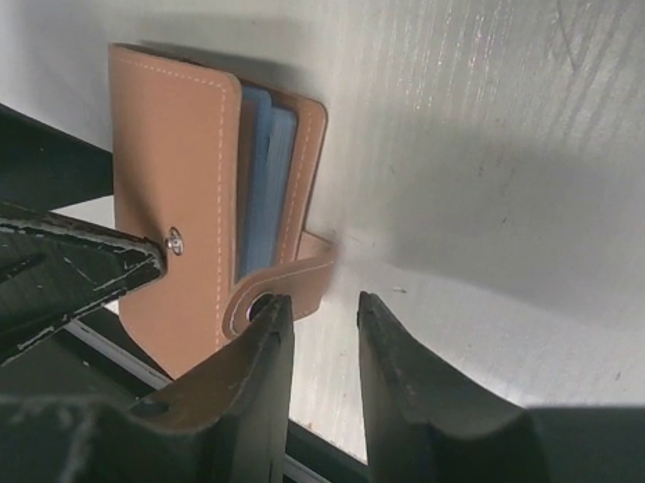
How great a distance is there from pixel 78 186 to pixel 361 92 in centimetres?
11.6

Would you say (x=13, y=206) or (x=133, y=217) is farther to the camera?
(x=133, y=217)

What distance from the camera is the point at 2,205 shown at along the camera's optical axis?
0.140m

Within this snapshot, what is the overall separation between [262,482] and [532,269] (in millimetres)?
86

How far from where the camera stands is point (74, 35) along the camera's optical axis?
206mm

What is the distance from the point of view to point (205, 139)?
14.3 centimetres

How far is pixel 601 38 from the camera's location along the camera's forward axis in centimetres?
11.4

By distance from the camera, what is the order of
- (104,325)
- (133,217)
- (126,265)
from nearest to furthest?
(126,265), (133,217), (104,325)

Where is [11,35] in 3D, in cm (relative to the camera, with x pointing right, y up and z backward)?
(-13.1, 8.7, -22.7)

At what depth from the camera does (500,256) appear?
140 mm

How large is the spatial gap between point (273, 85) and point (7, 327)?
0.103 m

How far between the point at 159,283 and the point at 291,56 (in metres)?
0.085

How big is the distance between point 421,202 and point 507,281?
0.031m

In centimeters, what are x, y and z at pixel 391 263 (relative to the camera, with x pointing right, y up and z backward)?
(2.0, -0.6, -15.9)

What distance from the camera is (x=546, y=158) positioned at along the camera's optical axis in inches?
5.02

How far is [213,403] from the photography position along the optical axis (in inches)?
2.98

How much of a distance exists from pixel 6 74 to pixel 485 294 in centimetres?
22.2

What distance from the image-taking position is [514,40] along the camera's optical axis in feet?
0.407

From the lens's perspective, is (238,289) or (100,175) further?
(100,175)

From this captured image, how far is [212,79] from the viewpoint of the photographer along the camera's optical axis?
0.136 metres

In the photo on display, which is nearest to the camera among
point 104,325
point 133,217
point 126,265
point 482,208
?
point 482,208

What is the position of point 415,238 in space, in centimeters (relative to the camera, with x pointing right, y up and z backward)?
(2.6, 0.1, -15.2)

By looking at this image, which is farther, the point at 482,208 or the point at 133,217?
the point at 133,217
